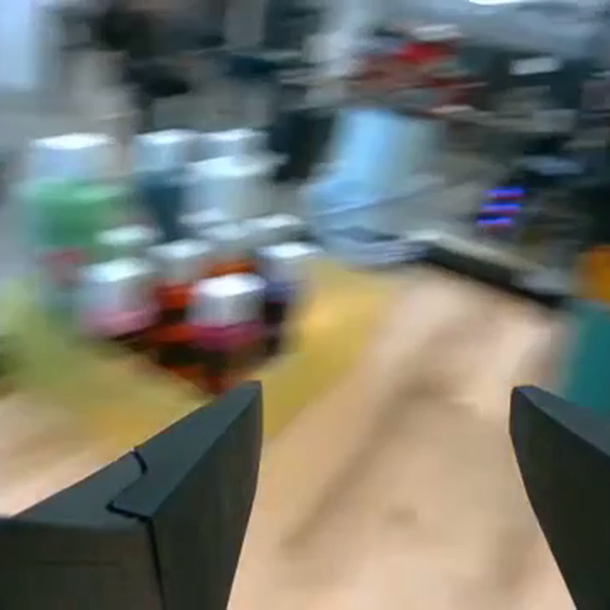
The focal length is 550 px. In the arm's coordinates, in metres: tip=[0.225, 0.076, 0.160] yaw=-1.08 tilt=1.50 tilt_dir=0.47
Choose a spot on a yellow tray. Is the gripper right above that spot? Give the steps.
Yellow tray: at (87, 380)
Spot straight below the gripper: below the image
Error right in the image ~ -0.134 m
Error up in the image ~ 0.185 m
Image right, in the arm's axes = (cos(yaw), sin(yaw)) = (cos(-1.08), sin(-1.08)) = (0.471, -0.882)
Image up, in the arm's axes = (-sin(yaw), cos(yaw)) = (0.882, 0.471)
Move = error right * image right + error up * image up = -0.134 * (0.471, -0.882) + 0.185 * (0.882, 0.471) = (0.100, 0.205) m
Goal = tip + move = (0.225, 0.076) + (0.100, 0.205) = (0.325, 0.281) m
Length of the move = sqrt(0.100**2 + 0.205**2) = 0.228 m
Lined up (within 0.02 m)? 0.228 >= 0.02, so no
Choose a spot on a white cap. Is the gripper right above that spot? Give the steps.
White cap: at (226, 302)
Spot straight below the gripper: below the image
Error right in the image ~ -0.063 m
Error up in the image ~ 0.221 m
Image right, in the arm's axes = (cos(yaw), sin(yaw)) = (cos(-1.08), sin(-1.08)) = (0.471, -0.882)
Image up, in the arm's axes = (-sin(yaw), cos(yaw)) = (0.882, 0.471)
Move = error right * image right + error up * image up = -0.063 * (0.471, -0.882) + 0.221 * (0.882, 0.471) = (0.165, 0.160) m
Goal = tip + move = (0.225, 0.076) + (0.165, 0.160) = (0.390, 0.236) m
Length of the move = sqrt(0.165**2 + 0.160**2) = 0.230 m
Lined up (within 0.02 m)? 0.230 >= 0.02, so no
